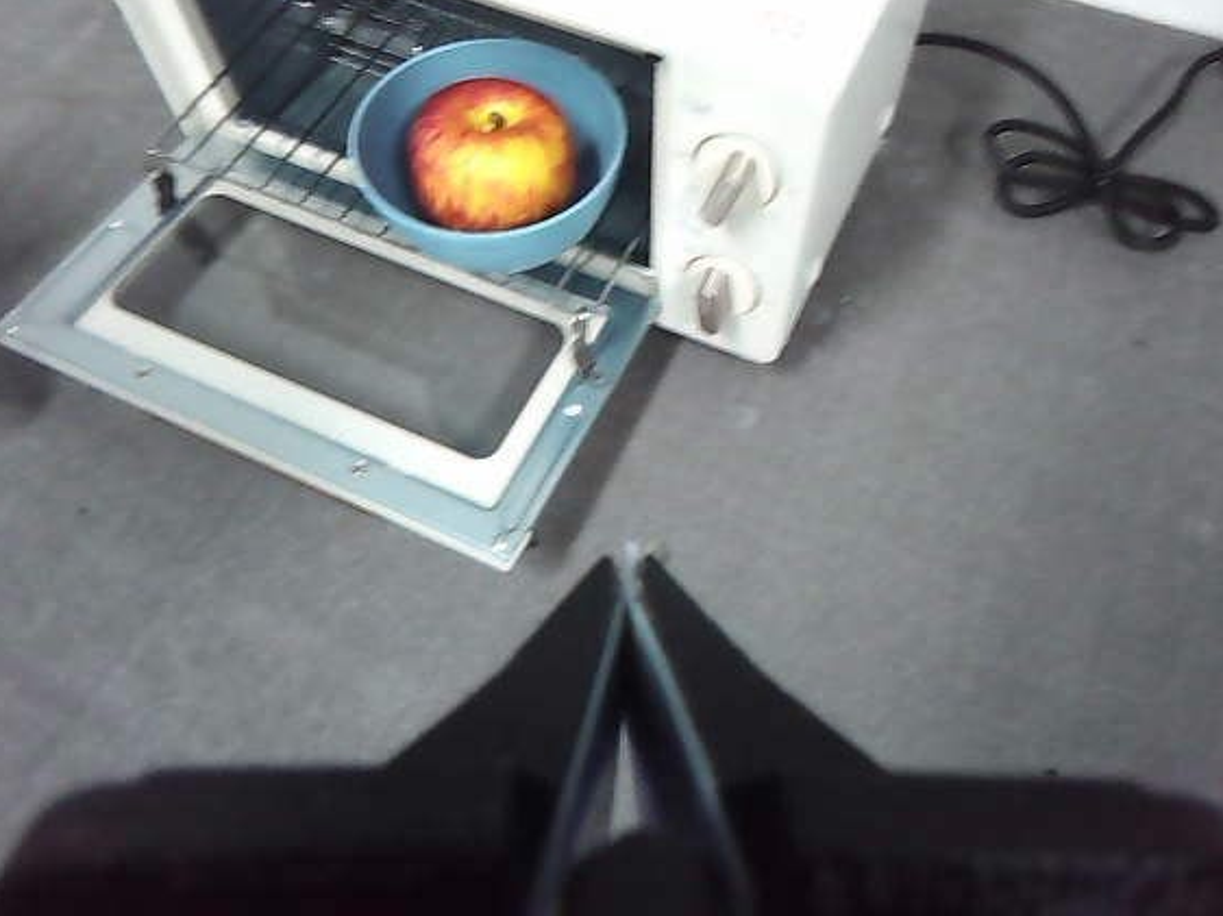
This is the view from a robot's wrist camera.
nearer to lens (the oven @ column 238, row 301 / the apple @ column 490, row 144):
apple
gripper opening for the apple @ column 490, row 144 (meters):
0.07
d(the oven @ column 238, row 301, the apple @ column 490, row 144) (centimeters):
22
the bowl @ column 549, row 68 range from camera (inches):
17
